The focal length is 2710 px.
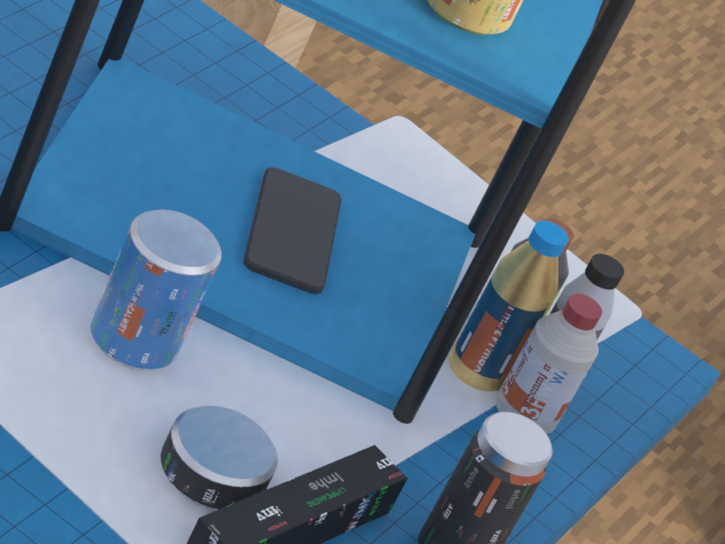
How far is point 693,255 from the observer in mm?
3936

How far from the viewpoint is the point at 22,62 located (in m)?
2.383

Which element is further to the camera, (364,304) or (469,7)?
(364,304)

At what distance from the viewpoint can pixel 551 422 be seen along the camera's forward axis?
224.9 centimetres

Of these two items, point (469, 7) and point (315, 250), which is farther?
point (315, 250)

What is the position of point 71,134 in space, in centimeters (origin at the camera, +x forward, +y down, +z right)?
(230.3, -11.7, -24.7)

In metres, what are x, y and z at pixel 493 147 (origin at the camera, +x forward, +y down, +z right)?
(3.955, -0.181, 0.191)

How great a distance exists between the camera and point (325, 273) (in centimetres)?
227.3

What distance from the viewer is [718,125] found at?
4.249 m

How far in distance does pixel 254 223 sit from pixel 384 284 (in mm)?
123

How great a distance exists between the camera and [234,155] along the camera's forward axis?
2.369 meters

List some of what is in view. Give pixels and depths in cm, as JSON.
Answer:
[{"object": "phone", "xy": [293, 230], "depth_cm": 230.2}, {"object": "bottle", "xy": [509, 309], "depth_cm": 221.8}]

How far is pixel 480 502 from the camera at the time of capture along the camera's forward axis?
6.650 ft

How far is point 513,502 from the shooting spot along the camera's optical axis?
2.027 meters

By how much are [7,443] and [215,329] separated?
0.252 meters

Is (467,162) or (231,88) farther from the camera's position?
(467,162)

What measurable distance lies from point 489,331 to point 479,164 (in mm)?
1685

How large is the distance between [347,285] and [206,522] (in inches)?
15.00
